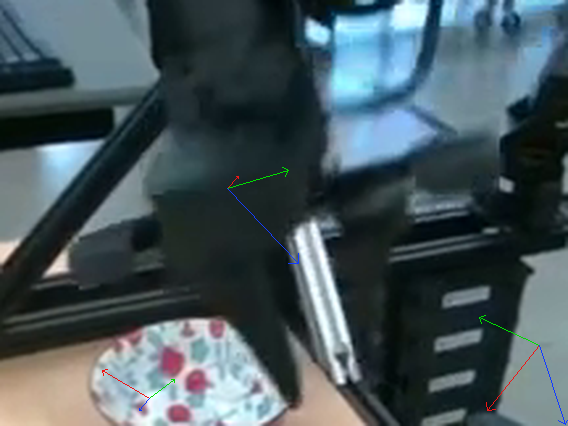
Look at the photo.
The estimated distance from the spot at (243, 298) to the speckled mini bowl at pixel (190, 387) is 0.186 metres.
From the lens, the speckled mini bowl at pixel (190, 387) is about 0.516 metres away.
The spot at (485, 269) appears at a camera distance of 0.710 metres.
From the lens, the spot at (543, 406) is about 1.838 metres away.
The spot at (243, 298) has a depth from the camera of 0.349 metres.
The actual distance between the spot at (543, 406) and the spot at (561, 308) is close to 0.438 metres.
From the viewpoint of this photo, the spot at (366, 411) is 0.533 metres away.
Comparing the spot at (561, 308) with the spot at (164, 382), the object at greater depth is the spot at (561, 308).
